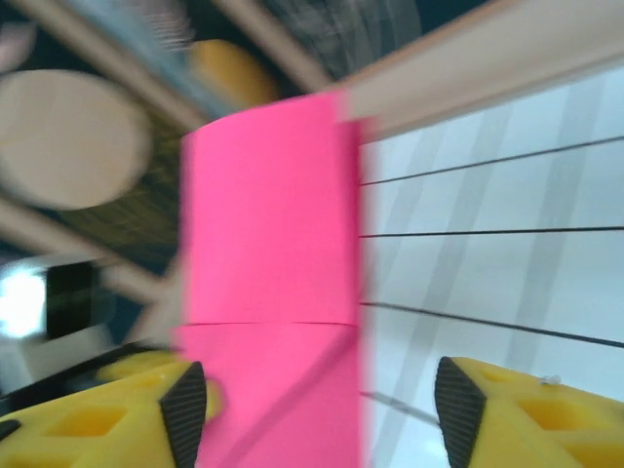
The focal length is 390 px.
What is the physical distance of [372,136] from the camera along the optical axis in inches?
27.43

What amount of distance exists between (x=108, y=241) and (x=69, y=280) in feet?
1.881

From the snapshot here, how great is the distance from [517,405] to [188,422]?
66 millimetres

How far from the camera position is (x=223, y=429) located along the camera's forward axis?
18.4 cm

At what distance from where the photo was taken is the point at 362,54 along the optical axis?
57.4 centimetres

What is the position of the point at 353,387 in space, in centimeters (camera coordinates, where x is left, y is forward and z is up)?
(-1.9, 17.4, -6.8)

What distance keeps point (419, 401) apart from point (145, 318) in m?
0.586

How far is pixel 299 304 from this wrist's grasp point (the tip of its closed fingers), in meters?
0.082

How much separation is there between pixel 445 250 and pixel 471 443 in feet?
1.263

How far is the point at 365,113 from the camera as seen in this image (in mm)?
684

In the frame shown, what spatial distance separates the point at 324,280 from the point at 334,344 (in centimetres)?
2.9

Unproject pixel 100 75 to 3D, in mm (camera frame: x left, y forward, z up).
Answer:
(405, 732, 312)

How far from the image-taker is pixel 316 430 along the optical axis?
17.7cm

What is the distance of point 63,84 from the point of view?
699 mm

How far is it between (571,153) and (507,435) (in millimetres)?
414

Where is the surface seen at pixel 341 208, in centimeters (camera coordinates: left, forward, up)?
(-1.3, 17.1, 1.3)

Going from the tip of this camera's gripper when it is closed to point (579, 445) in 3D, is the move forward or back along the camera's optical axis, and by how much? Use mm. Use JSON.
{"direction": "back", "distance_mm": 36}

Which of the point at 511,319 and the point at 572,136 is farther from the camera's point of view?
the point at 572,136

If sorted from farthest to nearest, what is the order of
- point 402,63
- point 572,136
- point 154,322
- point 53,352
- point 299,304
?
point 154,322 > point 402,63 > point 572,136 > point 53,352 > point 299,304

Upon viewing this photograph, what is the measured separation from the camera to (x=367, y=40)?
1.805 feet

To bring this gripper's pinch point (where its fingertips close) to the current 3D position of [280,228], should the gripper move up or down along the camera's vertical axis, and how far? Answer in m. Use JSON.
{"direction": "up", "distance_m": 0.039}

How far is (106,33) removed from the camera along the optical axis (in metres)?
0.737

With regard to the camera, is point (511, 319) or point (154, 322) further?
point (154, 322)

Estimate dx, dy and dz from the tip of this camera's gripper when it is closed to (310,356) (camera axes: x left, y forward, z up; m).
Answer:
(0.003, 0.079, -0.019)

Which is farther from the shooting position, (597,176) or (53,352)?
(597,176)

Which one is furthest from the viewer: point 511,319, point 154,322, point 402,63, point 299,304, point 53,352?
point 154,322

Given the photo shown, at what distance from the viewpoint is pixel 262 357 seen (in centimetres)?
17.9
